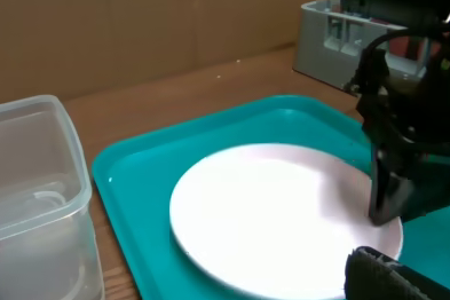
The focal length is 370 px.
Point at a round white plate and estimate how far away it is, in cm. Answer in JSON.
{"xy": [269, 221], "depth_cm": 32.4}
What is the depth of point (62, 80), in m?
0.594
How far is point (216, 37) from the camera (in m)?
0.657
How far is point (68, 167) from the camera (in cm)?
30.2
